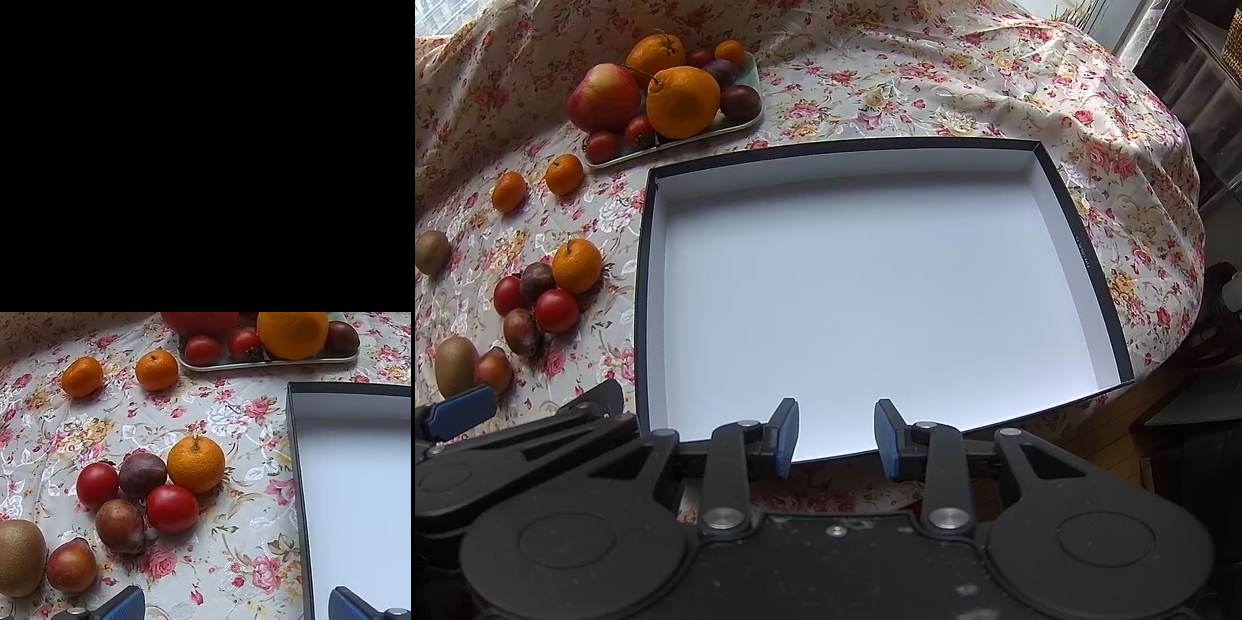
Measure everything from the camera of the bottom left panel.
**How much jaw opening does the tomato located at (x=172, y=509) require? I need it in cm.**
3.7

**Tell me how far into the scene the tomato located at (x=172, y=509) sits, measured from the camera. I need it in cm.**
23.5

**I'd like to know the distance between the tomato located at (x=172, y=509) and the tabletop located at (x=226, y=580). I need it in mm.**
60

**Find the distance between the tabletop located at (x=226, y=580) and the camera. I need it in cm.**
23.8

